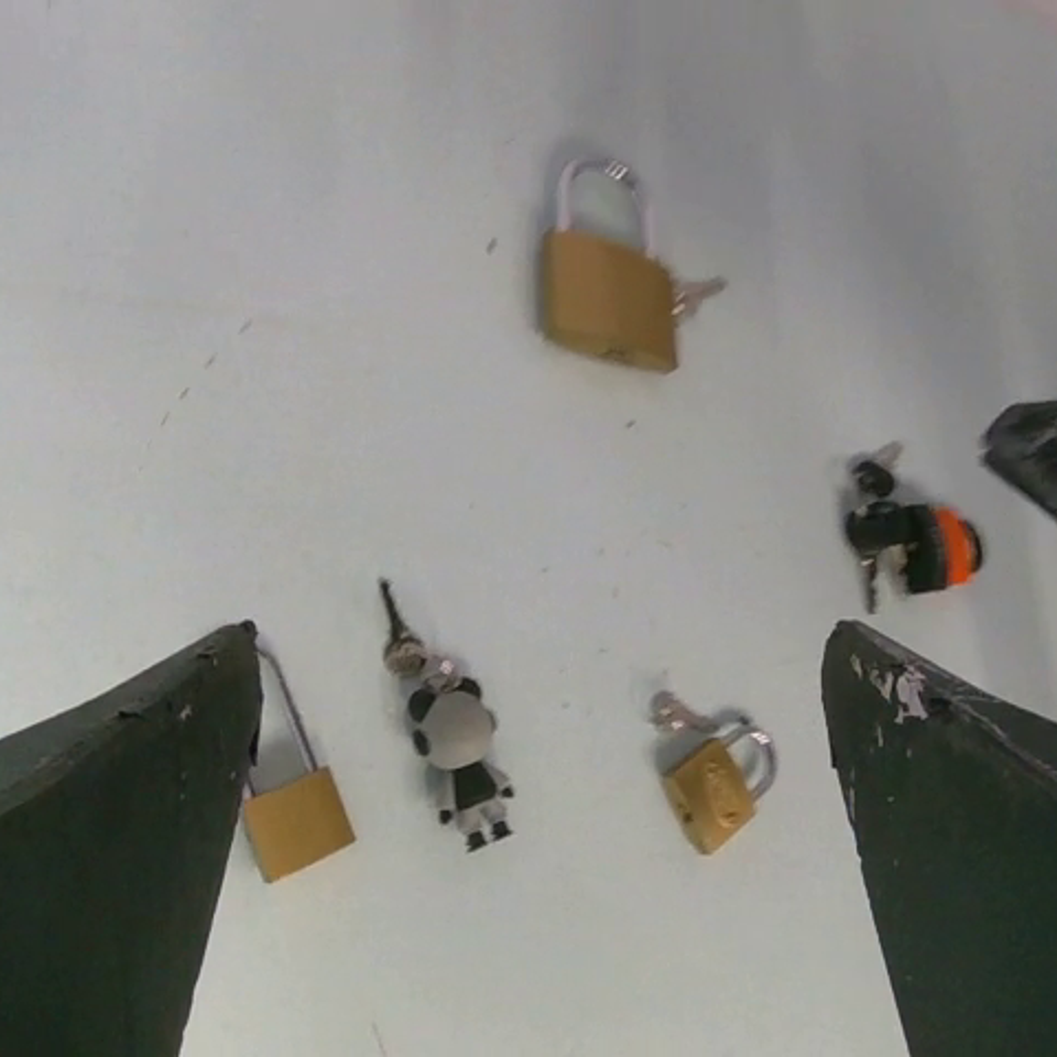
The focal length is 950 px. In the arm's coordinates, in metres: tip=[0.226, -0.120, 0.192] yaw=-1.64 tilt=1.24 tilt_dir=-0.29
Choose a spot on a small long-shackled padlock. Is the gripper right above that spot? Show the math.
Small long-shackled padlock: at (716, 798)
Going straight down, the gripper lands at: (234, 741)
Error right in the picture: about 0.190 m
Error up in the picture: about -0.015 m
Picture right, in the arm's axes = (cos(yaw), sin(yaw)) = (cos(-1.64), sin(-1.64)) = (-0.069, -0.998)
Picture up, in the arm's axes = (-sin(yaw), cos(yaw)) = (0.998, -0.069)
Move = error right * picture right + error up * picture up = 0.190 * (-0.069, -0.998) + (-0.015) * (0.998, -0.069) = (-0.028, -0.189) m
New position = tip + move = (0.226, -0.120) + (-0.028, -0.189) = (0.198, -0.309) m
Distance to move = sqrt((-0.028)^2 + (-0.189)^2) = 0.191 m
Lined up (within 0.02 m)? 0.191 >= 0.02, so no
